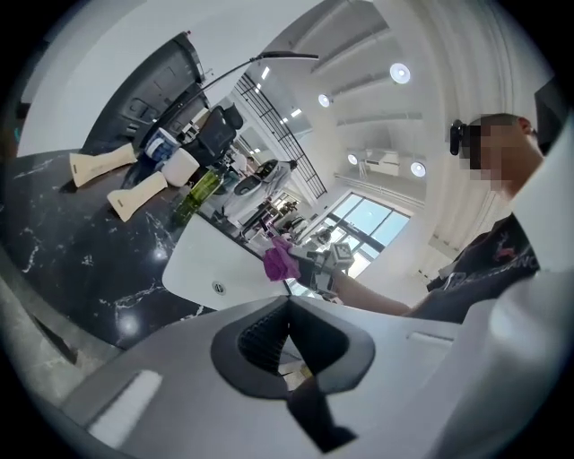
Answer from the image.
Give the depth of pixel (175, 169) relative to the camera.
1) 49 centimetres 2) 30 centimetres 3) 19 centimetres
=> 2
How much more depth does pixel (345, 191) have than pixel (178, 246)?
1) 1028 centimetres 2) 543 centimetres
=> 2
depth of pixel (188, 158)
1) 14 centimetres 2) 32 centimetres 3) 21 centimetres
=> 2
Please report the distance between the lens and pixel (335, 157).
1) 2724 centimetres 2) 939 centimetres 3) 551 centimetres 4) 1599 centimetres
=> 3
